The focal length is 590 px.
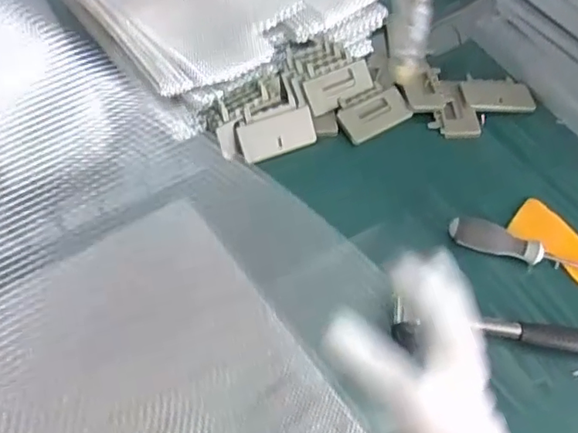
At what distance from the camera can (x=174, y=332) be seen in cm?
46.0

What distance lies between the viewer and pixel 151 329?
455 mm

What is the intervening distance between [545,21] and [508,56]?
6.8 centimetres

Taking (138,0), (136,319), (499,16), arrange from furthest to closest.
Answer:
(138,0) > (499,16) > (136,319)

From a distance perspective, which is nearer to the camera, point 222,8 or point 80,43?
point 80,43

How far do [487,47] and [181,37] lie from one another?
15.90 inches

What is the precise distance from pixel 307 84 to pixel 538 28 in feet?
0.880

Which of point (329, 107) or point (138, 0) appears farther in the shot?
point (138, 0)

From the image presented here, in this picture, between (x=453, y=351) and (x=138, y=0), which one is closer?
(x=453, y=351)

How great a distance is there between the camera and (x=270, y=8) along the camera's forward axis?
79.9 cm

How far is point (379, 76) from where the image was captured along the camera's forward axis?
69.5 cm

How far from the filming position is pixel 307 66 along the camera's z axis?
0.661 meters

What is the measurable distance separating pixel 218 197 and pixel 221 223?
26mm

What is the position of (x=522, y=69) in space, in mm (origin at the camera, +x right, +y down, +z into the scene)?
(280, -175, 704)

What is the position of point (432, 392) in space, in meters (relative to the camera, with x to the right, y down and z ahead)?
(0.073, 0.090, 0.301)

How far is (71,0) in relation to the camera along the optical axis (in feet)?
2.441

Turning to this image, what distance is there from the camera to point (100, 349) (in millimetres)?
437

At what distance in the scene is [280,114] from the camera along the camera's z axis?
627 millimetres

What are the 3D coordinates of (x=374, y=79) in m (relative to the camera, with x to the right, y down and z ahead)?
(0.100, -0.161, 0.691)

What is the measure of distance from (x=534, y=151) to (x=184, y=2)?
49.3 centimetres

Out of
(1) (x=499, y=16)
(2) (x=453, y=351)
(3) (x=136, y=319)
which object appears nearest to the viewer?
(2) (x=453, y=351)

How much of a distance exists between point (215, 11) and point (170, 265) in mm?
458

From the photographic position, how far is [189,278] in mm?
479
